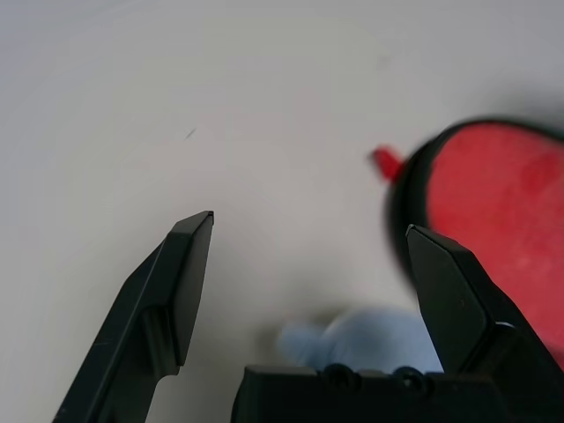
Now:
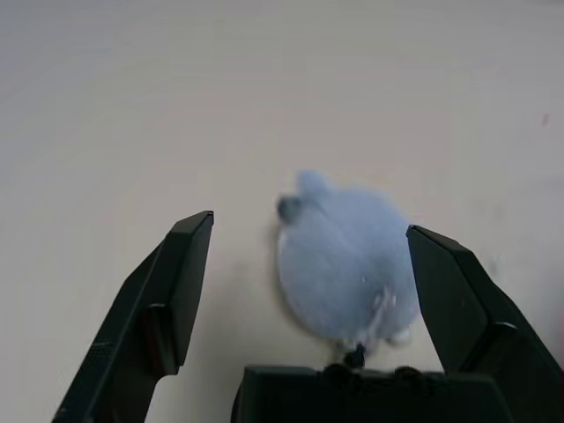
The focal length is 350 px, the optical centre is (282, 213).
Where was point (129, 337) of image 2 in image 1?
on the gripper
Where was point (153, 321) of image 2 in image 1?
on the gripper
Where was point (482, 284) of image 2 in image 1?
on the gripper
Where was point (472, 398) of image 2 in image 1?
on the gripper
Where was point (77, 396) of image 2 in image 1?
on the gripper
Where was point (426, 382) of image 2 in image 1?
on the gripper
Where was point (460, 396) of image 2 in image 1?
on the gripper
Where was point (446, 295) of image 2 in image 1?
on the gripper
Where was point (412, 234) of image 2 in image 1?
on the gripper
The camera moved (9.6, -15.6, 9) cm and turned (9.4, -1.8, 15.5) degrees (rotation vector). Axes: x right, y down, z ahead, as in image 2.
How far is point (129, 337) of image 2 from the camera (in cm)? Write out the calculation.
In image 1: it moves with the camera, so can't triangulate
Estimated depth ≈ 7.0 cm
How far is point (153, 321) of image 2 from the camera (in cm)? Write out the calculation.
In image 1: it moves with the camera, so can't triangulate
Estimated depth ≈ 7.8 cm
